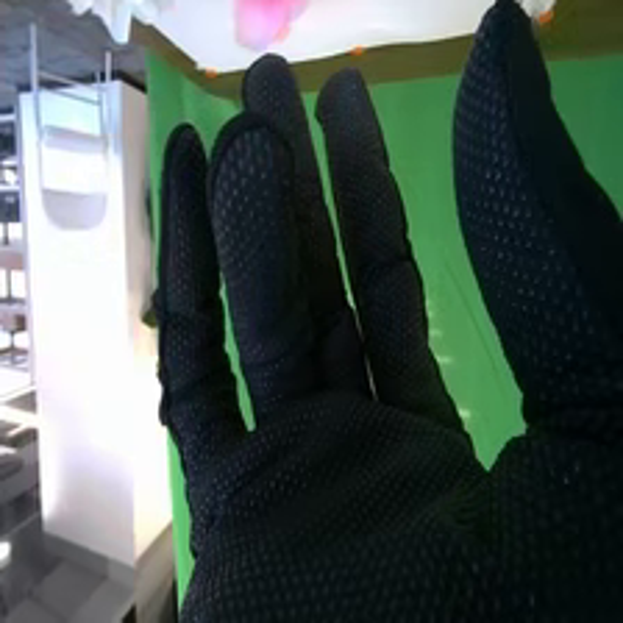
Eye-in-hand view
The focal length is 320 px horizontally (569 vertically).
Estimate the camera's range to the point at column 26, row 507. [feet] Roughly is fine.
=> Around 12 feet.
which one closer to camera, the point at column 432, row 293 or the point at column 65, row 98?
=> The point at column 432, row 293.
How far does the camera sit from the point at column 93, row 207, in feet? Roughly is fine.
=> Around 9 feet.
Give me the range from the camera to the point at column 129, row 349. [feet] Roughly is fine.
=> Around 9 feet.
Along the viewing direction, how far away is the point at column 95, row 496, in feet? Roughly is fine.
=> Around 10 feet.
